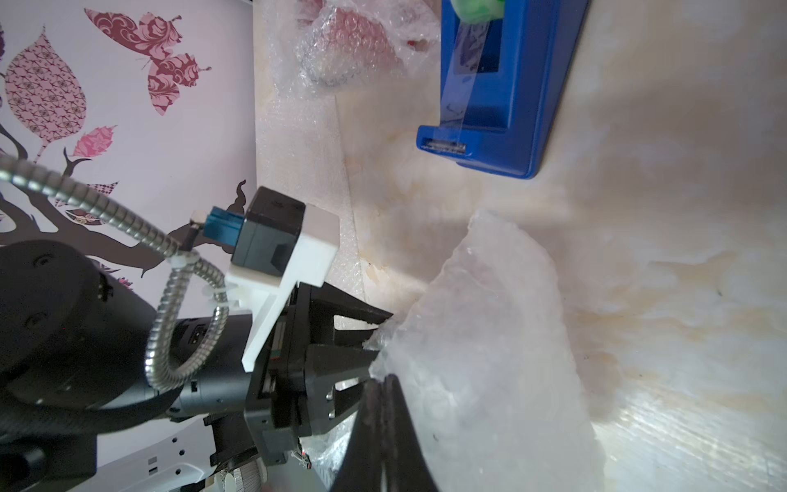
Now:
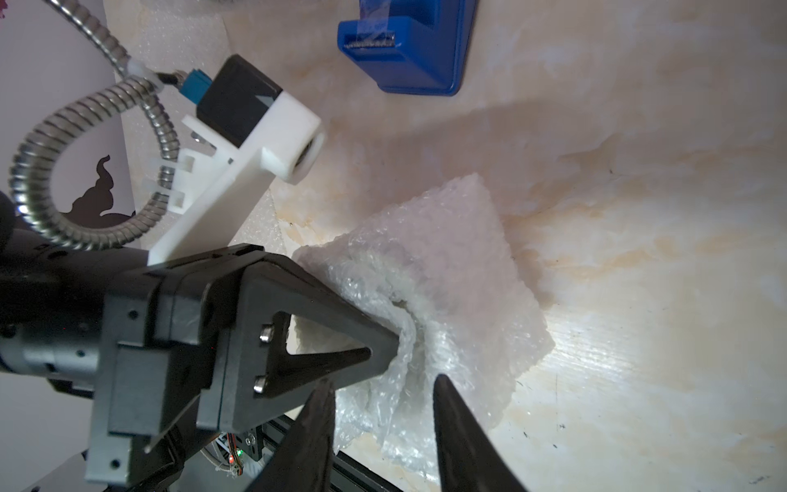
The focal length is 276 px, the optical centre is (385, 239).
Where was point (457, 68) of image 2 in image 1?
[534, 158]
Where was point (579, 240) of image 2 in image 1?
[671, 360]
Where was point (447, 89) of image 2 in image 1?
[523, 175]
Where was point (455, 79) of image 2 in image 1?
[532, 167]
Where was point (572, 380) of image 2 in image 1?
out of view
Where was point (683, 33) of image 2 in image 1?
out of view
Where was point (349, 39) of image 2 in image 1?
[427, 140]
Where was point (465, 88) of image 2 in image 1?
[543, 172]
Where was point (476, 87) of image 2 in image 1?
[556, 174]
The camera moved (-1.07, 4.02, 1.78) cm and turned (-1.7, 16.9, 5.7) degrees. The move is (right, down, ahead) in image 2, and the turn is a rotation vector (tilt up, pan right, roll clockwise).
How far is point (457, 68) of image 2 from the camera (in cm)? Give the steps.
In image 1: (534, 158)
Lens distortion: small, but non-square pixels can throw off triangulation
Depth ≈ 17.3 cm
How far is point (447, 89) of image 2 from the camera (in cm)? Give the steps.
In image 1: (523, 175)
Lens distortion: small, but non-square pixels can throw off triangulation
Depth ≈ 18.3 cm
